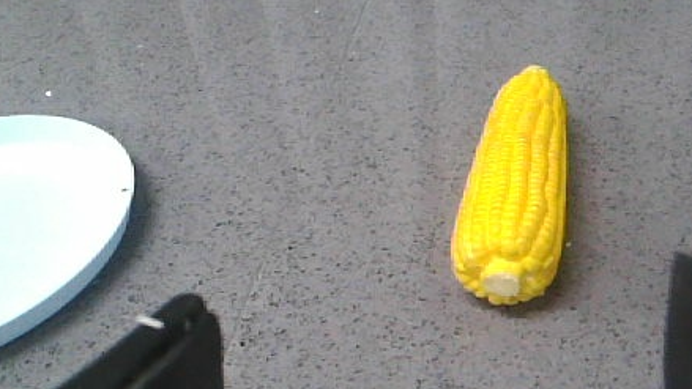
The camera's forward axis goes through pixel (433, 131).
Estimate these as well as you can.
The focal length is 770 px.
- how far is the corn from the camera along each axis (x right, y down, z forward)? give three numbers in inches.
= (1.4, 1.6, 13.6)
